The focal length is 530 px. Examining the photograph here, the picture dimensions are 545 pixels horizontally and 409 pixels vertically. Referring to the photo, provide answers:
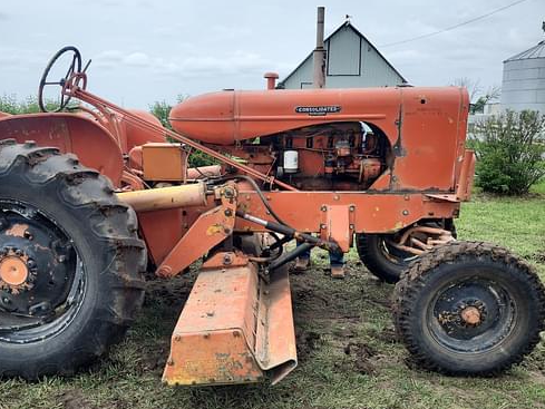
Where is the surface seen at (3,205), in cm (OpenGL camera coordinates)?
(-153, -1, -296)

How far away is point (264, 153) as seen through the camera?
154 inches

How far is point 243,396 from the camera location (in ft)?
9.21

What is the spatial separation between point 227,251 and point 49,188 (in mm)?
1246

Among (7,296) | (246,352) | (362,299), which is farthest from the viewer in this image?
(362,299)

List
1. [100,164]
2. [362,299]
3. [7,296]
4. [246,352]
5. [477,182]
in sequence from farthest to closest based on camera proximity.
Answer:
[477,182] → [362,299] → [100,164] → [7,296] → [246,352]

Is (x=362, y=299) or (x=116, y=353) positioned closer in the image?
(x=116, y=353)

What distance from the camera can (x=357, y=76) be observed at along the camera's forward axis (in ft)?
61.8

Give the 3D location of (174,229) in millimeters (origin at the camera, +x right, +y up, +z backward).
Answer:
(-663, -166, -3572)

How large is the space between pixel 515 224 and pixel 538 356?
14.4 feet

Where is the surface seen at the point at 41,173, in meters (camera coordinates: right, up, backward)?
(-1.24, 0.17, -2.81)

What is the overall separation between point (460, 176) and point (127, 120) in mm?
2520

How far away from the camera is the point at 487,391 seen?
2950 millimetres

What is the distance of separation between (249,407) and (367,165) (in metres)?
1.86

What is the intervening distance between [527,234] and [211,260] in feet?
16.3

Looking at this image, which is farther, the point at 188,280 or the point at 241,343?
the point at 188,280

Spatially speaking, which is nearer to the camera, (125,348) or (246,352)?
(246,352)

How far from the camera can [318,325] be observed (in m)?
3.86

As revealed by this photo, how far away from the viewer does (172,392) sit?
285cm

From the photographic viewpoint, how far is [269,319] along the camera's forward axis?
313 centimetres

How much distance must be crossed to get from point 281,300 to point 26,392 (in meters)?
1.56

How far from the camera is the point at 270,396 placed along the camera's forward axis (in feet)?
9.23

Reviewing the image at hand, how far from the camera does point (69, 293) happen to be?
305cm
